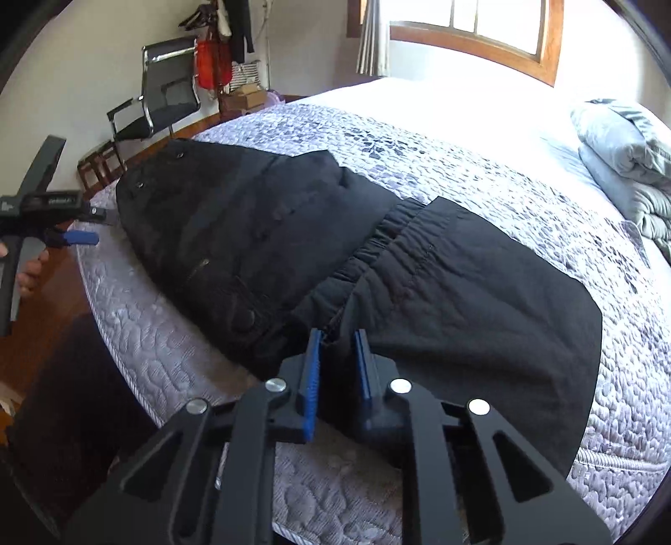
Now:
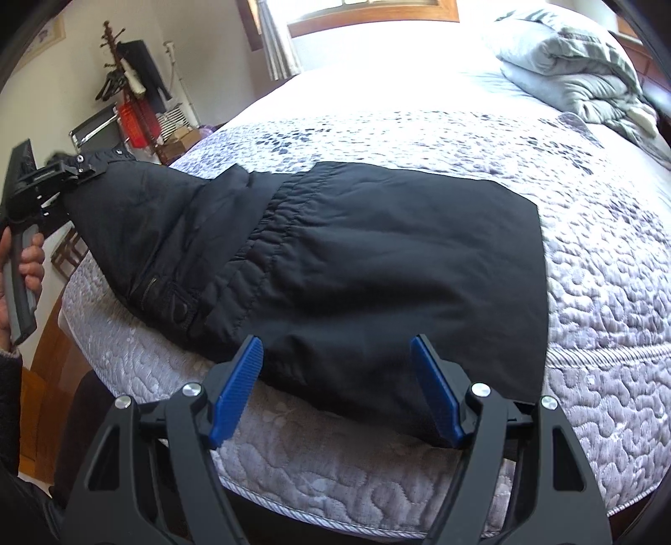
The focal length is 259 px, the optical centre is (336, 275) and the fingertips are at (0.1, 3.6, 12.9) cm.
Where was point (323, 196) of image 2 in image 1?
[457, 240]
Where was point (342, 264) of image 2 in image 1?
[479, 327]
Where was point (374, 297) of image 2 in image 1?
[499, 370]
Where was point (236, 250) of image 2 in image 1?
[336, 265]
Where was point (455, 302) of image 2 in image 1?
[552, 396]
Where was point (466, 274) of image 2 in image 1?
[563, 372]
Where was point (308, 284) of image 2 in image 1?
[445, 336]
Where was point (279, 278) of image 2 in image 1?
[409, 317]
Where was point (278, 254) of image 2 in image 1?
[412, 288]
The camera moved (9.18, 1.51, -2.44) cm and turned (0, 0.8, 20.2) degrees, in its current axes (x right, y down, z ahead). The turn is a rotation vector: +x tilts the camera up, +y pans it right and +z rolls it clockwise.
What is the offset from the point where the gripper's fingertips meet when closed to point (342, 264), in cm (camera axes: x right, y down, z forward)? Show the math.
Match in image 1: (479, 327)
Lens distortion: too large to triangulate
Depth: about 16.6 cm
Right of the camera = (x - centre x) * depth / focal length = (342 - 336) * 16.6 / 259 = 0.4 cm
Down from the camera = (y - centre y) * depth / focal length = (264 - 275) * 16.6 / 259 = -0.7 cm
From the fingertips = (right, down, depth) - fingertips = (0.4, -0.7, 16.6) - (0.1, 3.6, 12.9) = (0.3, -4.3, 3.7) cm
Is that point where the fingertips would close? no
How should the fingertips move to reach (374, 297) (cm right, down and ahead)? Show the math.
Match in image 1: (499, 370)
Lens distortion: too large to triangulate
Depth: about 15.2 cm
Right of the camera = (x - centre x) * depth / focal length = (374 - 336) * 15.2 / 259 = 2.2 cm
Down from the camera = (y - centre y) * depth / focal length = (297 - 275) * 15.2 / 259 = 1.3 cm
From the fingertips = (right, down, depth) - fingertips = (2.2, 1.3, 15.2) - (0.1, 3.6, 12.9) = (2.1, -2.3, 2.3) cm
Is that point where the fingertips would close? no
